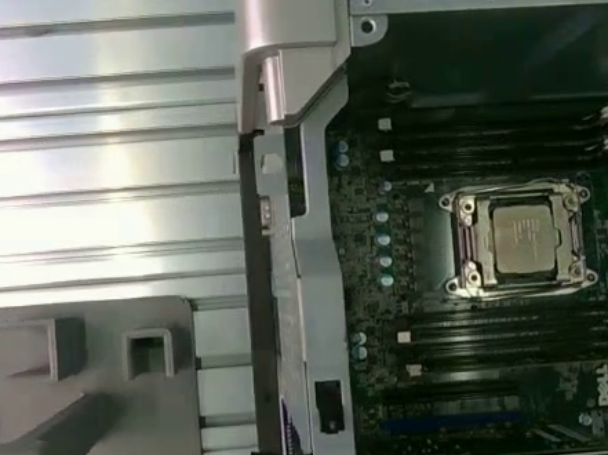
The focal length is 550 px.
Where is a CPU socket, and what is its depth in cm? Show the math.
Location: (519, 230)
Endpoints: (456, 245), (581, 234)
Size in the image = sqrt((581 - 456)^2 + (245 - 234)^2) = 125 px
Actual size ≈ 8.4 cm
Distance from the camera = focal length * actual size / size in the image = 550 * 8.4 / 125 = 37.0 cm
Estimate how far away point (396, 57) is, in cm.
28.2
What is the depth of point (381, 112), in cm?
35.8
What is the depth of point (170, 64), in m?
0.376
